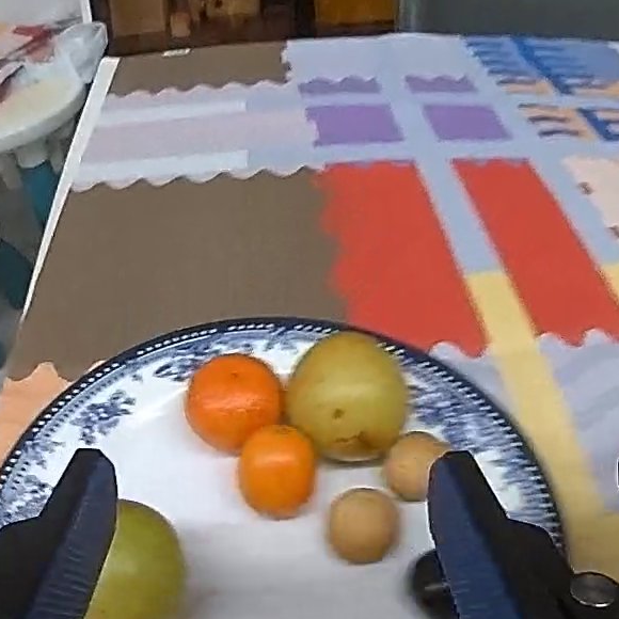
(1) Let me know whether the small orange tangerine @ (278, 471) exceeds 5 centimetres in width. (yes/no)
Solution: no
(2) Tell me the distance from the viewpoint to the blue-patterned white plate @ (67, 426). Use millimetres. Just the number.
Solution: 261
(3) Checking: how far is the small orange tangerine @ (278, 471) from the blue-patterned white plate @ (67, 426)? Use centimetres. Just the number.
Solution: 9.4
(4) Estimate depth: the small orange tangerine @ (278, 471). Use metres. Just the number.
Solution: 0.226
